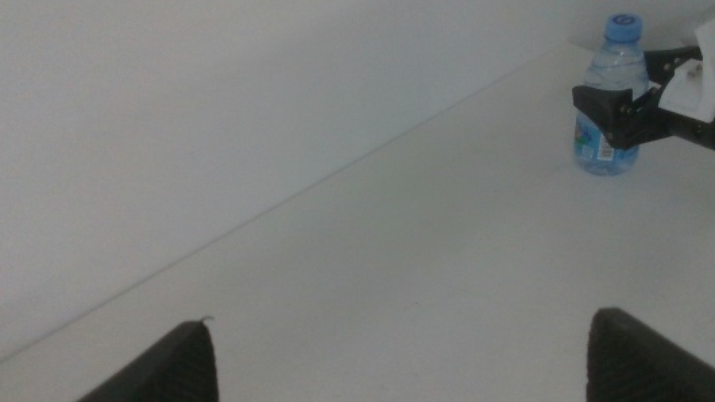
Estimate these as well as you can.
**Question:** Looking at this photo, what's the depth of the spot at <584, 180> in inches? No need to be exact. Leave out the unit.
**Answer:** 24

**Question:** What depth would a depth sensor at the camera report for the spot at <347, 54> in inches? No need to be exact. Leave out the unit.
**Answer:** 25

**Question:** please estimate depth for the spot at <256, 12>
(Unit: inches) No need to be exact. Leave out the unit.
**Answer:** 22

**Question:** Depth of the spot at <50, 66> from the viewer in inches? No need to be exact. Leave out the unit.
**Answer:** 19

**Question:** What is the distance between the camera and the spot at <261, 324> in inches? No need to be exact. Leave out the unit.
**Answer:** 22

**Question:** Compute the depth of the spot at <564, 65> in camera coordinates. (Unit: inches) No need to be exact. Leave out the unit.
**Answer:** 31

